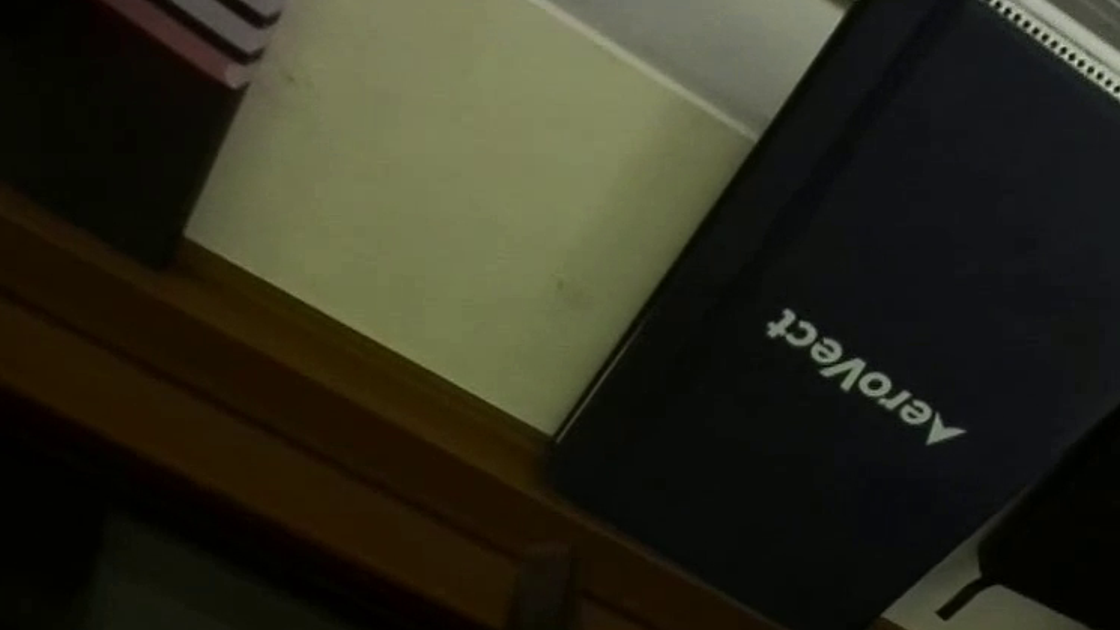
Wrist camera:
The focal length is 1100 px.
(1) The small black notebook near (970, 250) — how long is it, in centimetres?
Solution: 21.5 centimetres.
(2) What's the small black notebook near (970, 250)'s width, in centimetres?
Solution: 14.1 centimetres.
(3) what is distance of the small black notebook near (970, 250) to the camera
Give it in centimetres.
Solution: 32.7 centimetres.
